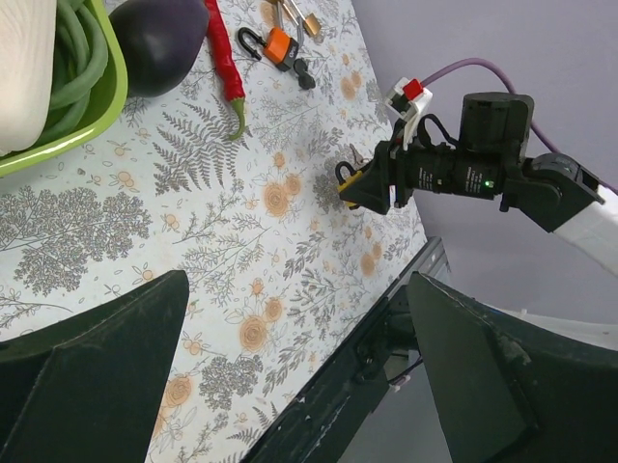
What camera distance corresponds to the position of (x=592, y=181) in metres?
0.402

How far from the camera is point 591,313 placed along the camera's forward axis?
2.405 feet

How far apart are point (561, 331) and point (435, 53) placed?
508 millimetres

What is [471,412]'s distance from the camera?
9.7 centimetres

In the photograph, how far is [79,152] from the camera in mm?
330

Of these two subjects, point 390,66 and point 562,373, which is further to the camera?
point 390,66

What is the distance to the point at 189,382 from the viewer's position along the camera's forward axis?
380 mm

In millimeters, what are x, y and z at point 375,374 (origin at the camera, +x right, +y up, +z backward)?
(119, -225, -607)

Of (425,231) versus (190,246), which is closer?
(190,246)

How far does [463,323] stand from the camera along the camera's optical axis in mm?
101

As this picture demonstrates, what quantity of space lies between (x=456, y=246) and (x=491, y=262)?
78 millimetres

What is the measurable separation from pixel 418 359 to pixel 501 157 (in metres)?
0.443

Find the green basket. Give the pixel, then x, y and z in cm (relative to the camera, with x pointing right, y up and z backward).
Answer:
(112,92), at (-14.1, 10.7, -28.0)

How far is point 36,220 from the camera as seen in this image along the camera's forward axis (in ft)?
0.986

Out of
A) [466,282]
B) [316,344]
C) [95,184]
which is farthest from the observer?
[466,282]

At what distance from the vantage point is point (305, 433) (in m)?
0.491

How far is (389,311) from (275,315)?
259 millimetres

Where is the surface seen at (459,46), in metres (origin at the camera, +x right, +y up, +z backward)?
(0.277, 0.331, -0.659)
